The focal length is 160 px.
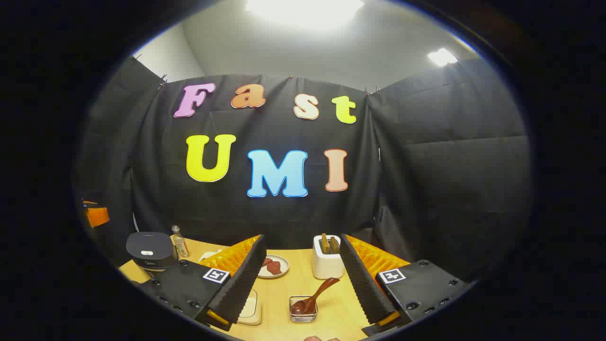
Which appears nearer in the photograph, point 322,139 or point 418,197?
point 418,197

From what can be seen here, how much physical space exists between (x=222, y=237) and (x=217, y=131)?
77.1 cm

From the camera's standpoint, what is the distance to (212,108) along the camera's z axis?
32.72 inches

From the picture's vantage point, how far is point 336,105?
1.140 metres

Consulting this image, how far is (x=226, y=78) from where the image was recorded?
86.6 centimetres

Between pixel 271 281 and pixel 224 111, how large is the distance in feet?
3.751

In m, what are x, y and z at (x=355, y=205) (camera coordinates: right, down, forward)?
(0.376, 0.268, 1.055)

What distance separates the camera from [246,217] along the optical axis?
0.839 m

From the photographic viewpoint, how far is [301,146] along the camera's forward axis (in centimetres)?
100.1

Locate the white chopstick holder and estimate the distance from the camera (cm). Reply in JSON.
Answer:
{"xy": [327, 264], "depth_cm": 49.0}

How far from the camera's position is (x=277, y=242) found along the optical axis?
34.21 inches

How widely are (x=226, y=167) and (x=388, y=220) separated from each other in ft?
3.777

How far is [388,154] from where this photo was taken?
1.038 m

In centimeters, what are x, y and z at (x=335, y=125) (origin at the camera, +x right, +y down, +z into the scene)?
(23.8, -42.4, 111.0)

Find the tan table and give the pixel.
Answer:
(284, 294)

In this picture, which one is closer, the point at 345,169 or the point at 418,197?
the point at 418,197

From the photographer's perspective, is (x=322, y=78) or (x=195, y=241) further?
(x=322, y=78)

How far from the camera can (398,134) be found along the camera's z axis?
942mm

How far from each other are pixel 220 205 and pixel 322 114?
1018 mm
